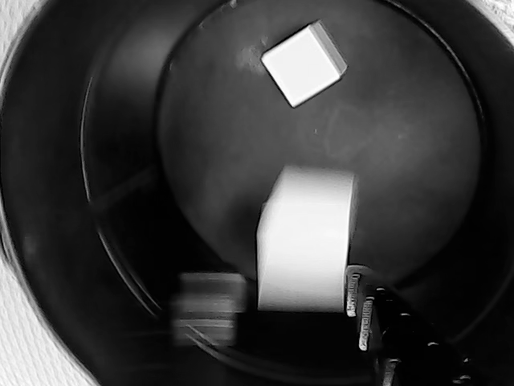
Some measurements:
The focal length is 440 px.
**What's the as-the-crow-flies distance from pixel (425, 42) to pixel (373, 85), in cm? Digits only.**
2.8

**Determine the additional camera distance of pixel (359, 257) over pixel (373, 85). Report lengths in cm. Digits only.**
3.2

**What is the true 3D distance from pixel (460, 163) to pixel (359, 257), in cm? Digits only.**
6.4

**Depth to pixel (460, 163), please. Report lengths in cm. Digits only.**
17.1

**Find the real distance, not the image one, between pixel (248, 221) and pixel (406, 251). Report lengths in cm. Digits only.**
7.6

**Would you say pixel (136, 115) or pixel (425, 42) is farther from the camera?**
pixel (136, 115)

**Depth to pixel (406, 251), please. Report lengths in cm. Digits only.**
19.5

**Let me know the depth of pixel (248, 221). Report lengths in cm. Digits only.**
21.0

